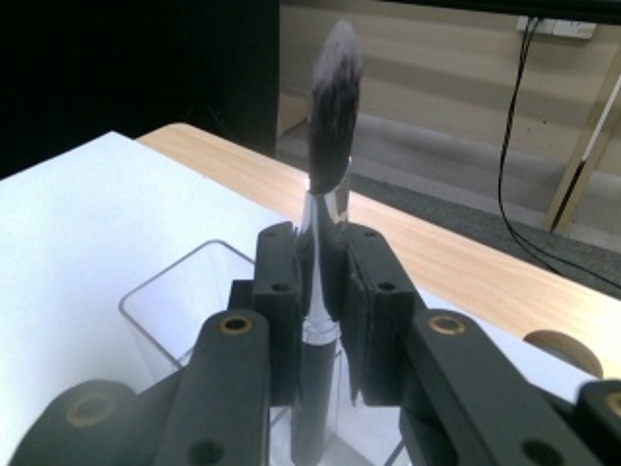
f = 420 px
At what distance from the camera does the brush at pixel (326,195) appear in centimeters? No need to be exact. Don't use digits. eight centimetres
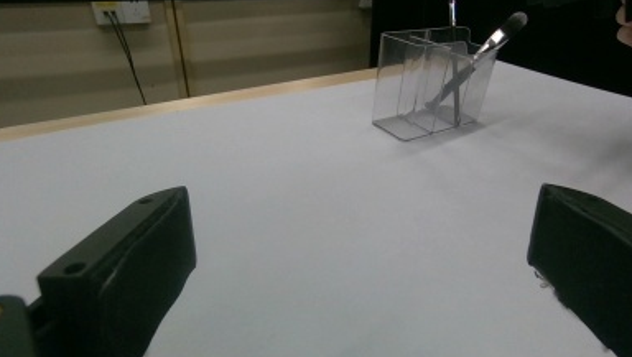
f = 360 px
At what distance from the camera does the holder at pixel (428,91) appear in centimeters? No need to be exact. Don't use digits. thirty-five centimetres
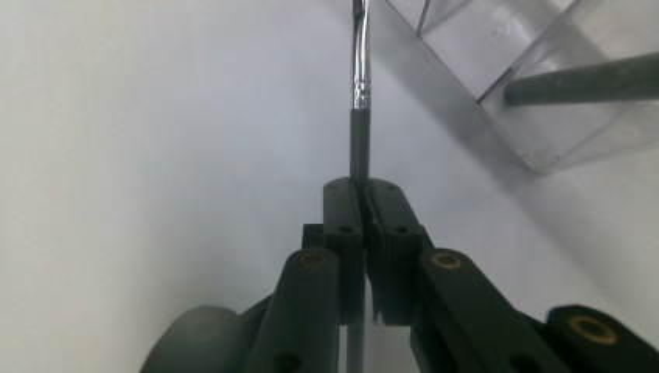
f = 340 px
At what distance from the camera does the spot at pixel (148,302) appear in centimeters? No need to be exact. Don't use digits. fifteen centimetres
